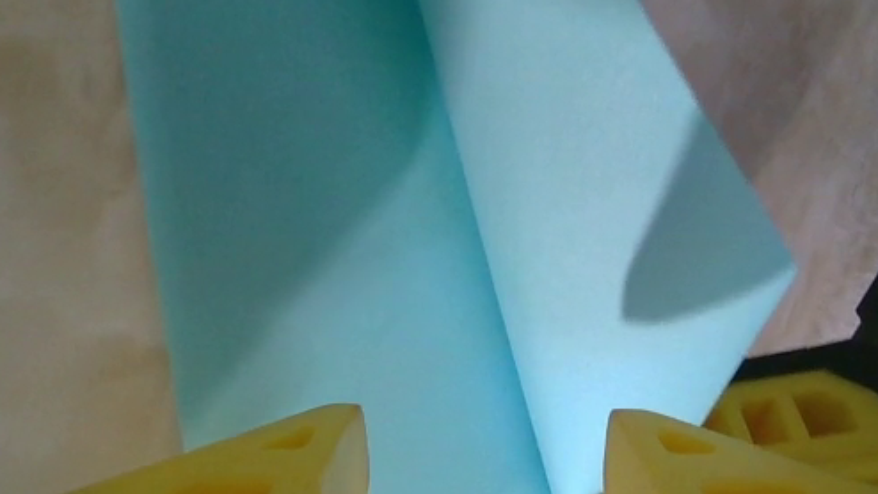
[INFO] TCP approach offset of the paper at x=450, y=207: 1.3 in
